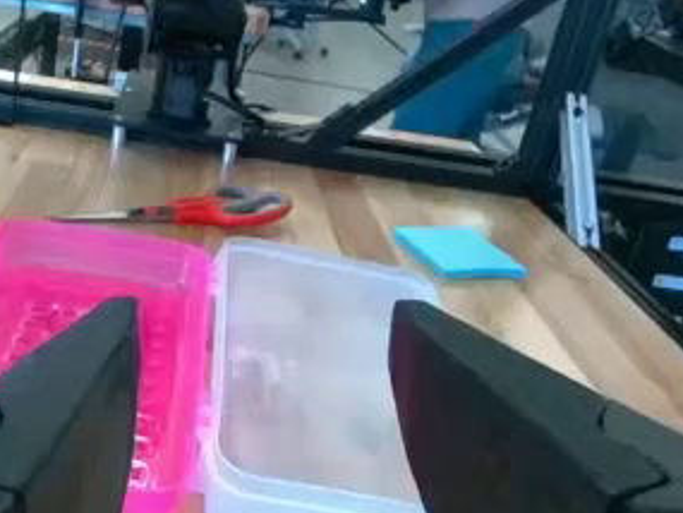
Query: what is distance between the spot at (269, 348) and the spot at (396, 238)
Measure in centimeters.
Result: 23.8
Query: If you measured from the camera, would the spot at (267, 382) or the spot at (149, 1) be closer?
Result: spot at (267, 382)
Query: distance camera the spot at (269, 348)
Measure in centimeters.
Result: 45.5
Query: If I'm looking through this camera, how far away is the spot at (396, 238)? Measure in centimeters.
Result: 66.6
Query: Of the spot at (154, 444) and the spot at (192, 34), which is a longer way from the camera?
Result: spot at (192, 34)
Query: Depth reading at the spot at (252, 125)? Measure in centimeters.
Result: 77.3
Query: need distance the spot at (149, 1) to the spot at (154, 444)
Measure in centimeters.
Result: 40.9
